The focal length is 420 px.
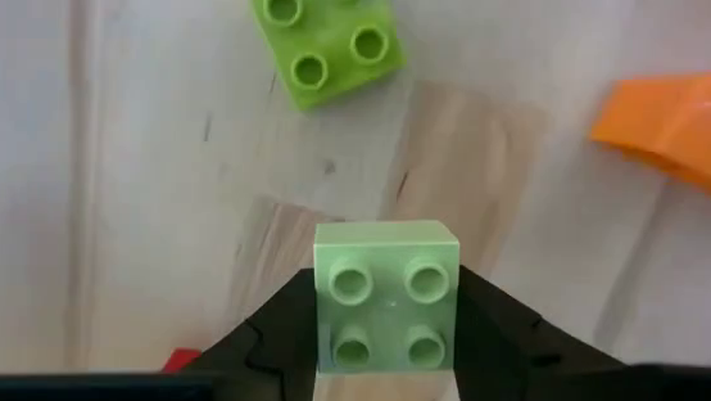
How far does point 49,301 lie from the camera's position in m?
0.144

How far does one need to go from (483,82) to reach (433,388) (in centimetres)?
11.1

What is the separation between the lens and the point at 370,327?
0.292 ft

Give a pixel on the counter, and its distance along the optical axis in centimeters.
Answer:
(155, 170), 13.2 centimeters

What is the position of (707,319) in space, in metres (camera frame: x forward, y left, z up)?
(0.151, -0.126, -0.042)

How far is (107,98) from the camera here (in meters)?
0.126

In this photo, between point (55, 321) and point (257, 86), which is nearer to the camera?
point (257, 86)

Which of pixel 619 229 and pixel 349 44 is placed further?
pixel 619 229

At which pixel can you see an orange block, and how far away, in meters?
(682, 124), 0.101 meters

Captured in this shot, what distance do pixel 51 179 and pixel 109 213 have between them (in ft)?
0.070

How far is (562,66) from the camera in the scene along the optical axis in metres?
0.127

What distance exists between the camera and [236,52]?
0.123 m

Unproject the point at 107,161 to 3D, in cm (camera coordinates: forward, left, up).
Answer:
(13.1, 8.1, 1.3)

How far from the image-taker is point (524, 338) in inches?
2.70

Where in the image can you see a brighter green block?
(327, 37)

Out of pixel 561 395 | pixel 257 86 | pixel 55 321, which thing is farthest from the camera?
pixel 55 321

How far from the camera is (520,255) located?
0.143m

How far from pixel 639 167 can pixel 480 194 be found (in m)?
0.051

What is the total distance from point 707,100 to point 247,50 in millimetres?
118

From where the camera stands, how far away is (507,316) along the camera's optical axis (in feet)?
0.251

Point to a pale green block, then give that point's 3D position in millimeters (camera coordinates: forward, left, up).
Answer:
(385, 314), at (89, -6, -24)
